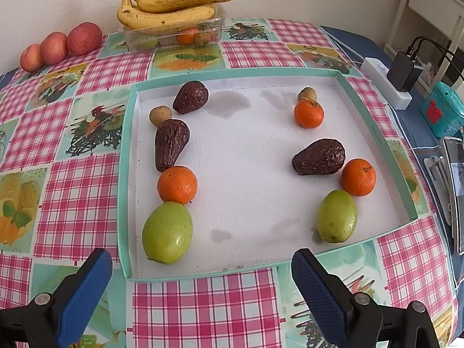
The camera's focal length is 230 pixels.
Between the wrinkled brown avocado near (323, 156) and the power strip near (373, 68), the one closer to the camera is the wrinkled brown avocado.
Straight-line distance, the green mango near (168, 226) to the small brown fruit near (160, 114): 5 in.
